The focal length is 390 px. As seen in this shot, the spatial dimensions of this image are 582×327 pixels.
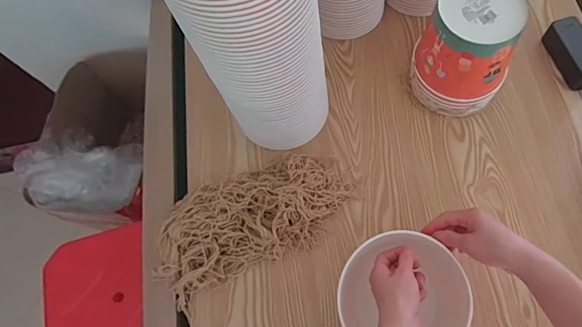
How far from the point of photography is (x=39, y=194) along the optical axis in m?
0.932

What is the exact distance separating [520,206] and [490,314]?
0.604 feet

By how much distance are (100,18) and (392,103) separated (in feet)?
2.864

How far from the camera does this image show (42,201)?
95.4cm

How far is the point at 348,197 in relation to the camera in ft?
2.120

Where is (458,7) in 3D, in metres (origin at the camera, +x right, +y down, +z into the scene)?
(0.247, -0.229, 0.542)

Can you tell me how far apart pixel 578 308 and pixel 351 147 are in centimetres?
41.4

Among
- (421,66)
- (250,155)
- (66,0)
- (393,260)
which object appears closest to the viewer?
(393,260)

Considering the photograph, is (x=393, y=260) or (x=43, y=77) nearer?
(x=393, y=260)

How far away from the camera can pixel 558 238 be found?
22.75 inches

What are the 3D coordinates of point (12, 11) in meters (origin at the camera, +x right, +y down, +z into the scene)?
(-0.635, -0.355, 1.034)

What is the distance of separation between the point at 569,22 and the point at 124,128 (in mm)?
1188

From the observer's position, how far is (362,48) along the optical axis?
754 millimetres

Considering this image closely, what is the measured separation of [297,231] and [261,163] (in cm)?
14.4

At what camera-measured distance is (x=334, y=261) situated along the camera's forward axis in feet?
2.044

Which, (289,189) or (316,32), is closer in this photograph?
(316,32)

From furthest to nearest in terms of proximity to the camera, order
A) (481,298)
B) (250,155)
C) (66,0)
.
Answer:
1. (66,0)
2. (250,155)
3. (481,298)

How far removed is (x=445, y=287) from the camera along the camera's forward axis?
0.543 m

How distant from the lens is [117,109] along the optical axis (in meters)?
1.261

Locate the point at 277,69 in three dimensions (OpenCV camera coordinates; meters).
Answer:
(-0.013, -0.114, 0.483)

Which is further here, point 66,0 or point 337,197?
point 66,0

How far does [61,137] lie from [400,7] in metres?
0.847

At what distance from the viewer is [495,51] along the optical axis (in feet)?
1.721
